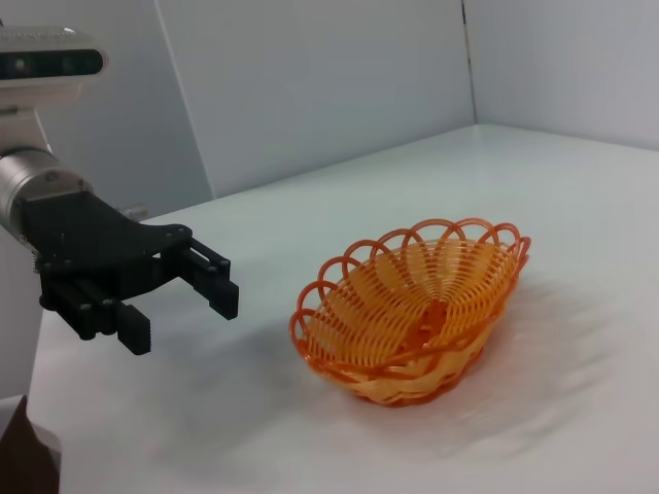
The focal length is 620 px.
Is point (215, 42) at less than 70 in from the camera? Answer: Yes
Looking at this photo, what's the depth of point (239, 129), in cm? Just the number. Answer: 80.5
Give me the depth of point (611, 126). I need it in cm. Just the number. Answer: 67.0
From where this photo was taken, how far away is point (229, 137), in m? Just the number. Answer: 0.804
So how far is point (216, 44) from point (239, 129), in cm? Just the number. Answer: 10.5
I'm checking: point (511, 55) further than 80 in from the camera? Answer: No
